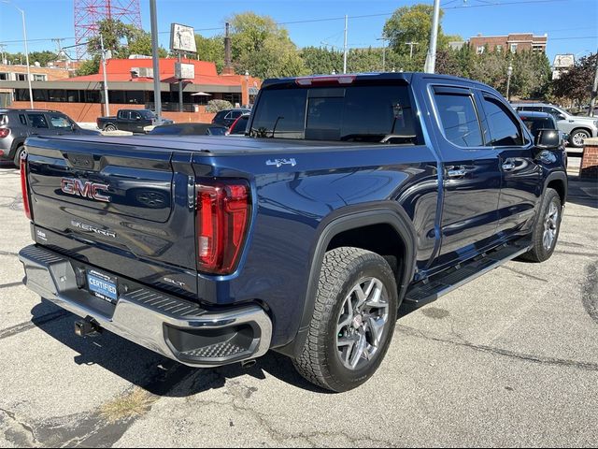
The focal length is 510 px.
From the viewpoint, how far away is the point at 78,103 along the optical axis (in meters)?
47.9

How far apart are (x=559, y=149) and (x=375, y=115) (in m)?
3.06

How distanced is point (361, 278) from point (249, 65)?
79.8 metres

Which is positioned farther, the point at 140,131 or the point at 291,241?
the point at 140,131

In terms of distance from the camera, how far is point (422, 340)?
161 inches

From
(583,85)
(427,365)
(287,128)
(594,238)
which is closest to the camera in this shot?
(427,365)

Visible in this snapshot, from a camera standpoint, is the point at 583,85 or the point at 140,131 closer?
the point at 140,131

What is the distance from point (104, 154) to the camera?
2.77 m

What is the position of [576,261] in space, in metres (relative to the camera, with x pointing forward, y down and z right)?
(6.46, 0.47, 3.50)

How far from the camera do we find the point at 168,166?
8.08 feet

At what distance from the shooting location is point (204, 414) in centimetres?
300

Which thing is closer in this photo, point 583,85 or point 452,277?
point 452,277

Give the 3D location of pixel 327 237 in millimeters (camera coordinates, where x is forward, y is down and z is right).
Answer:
(2832, 70, 158)

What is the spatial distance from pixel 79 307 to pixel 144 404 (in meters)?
0.70

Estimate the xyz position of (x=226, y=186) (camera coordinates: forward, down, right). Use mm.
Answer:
(2375, -176, -336)

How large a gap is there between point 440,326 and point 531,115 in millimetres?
13964

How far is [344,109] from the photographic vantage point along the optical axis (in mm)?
4301

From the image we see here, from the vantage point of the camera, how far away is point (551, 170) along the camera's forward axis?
584cm

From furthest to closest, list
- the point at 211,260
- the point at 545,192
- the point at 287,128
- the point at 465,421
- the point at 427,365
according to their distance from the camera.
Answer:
the point at 545,192
the point at 287,128
the point at 427,365
the point at 465,421
the point at 211,260

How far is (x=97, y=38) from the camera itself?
73438 mm

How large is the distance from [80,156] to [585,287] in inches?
201

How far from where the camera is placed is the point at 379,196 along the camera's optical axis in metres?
3.19

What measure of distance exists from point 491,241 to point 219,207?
11.0 feet
